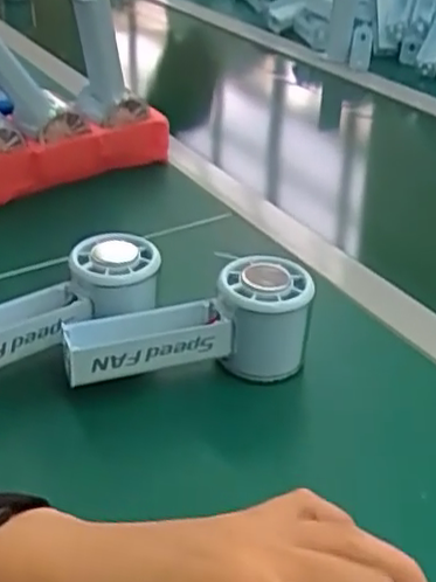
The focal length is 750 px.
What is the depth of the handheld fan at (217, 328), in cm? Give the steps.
Opposite edges: (62, 327), (308, 320)
Physical size ≈ 15.0 cm
Apparent size = √((308 − 62)² + (327 − 320)²) = 246 px
Depth = focal length × physical size / apparent size = 750 × 15.0 / 246 = 45.7 cm
